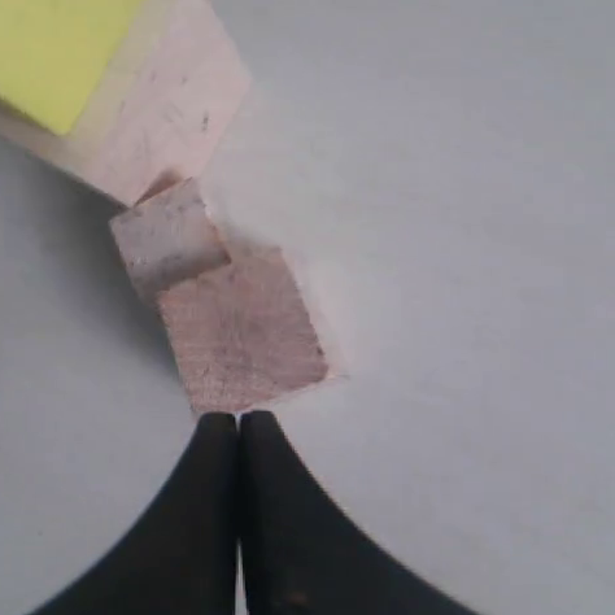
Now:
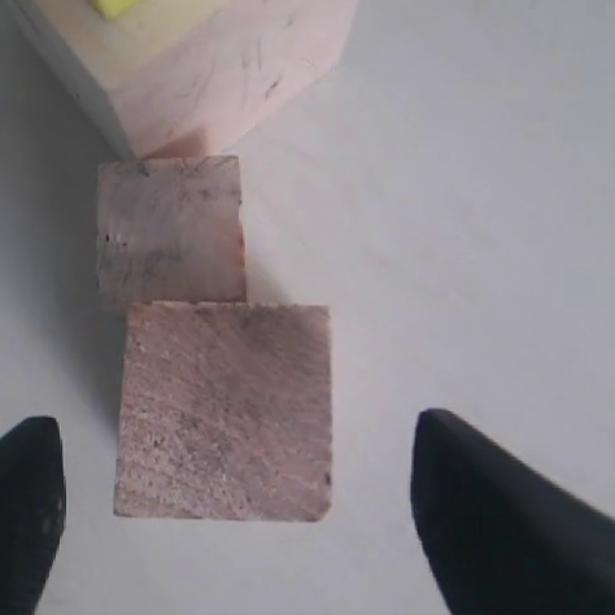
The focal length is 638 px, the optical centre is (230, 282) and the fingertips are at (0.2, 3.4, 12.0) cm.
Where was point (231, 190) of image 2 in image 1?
[196, 199]
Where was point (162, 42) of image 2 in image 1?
[101, 134]
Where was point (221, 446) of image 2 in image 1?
[244, 358]
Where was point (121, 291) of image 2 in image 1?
[151, 291]
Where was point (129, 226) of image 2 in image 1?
[142, 250]
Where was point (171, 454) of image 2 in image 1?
[216, 375]
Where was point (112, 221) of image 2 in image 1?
[131, 252]
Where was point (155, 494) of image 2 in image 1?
[216, 402]
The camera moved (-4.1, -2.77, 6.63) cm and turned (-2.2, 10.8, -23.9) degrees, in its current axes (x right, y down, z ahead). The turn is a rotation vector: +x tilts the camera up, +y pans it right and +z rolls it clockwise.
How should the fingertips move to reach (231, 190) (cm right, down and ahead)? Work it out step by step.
Same point in image 1: (196, 199)
Lens distortion: small
Corrected for the turn = (196, 199) rotated by (2.2, -10.8, 23.9) degrees = (119, 140)
Disparity in x = 119 − 231 = -112 px
Pixels from centre = 119 − 230 = -111 px
Depth = (focal length × move right − pixels from centre × move ahead) / disparity = (638 × (-4.1) − (-111) × 6.63) / (-112) = (-2615.8 − (-735.93)) / (-112) = -1879.87 / (-112) = 16.8 cm
Right of the camera = (x − centre x) × depth / focal length = (231 − 230) × 16.8 / 638 = 0.0 cm
Down from the camera = (y − centre y) × depth / focal length = (190 − 282) × 16.8 / 638 = -2.4 cm
From the fingertips = (right, down, depth) − fingertips = (0.0, -2.4, 16.8) − (0.2, 3.4, 12.0) = (-0.2, -5.8, 4.8) cm
Between the fingers? no
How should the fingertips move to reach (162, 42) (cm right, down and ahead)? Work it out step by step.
Same point in image 1: (101, 134)
Lens distortion: small
Corrected for the turn = (101, 134) rotated by (2.2, -10.8, 23.9) degrees = (53, 33)
Disparity in x = 53 − 162 = -109 px
Pixels from centre = 53 − 230 = -177 px
Depth = (focal length × move right − pixels from centre × move ahead) / disparity = (638 × (-4.1) − (-177) × 6.63) / (-109) = (-2615.8 − (-1173.51)) / (-109) = -1442.29 / (-109) = 13.2 cm
Right of the camera = (x − centre x) × depth / focal length = (162 − 230) × 13.2 / 638 = -1.4 cm
Down from the camera = (y − centre y) × depth / focal length = (42 − 282) × 13.2 / 638 = -5.0 cm
From the fingertips = (right, down, depth) − fingertips = (-1.4, -5.0, 13.2) − (0.2, 3.4, 12.0) = (-1.6, -8.4, 1.2) cm
Between the fingers? no
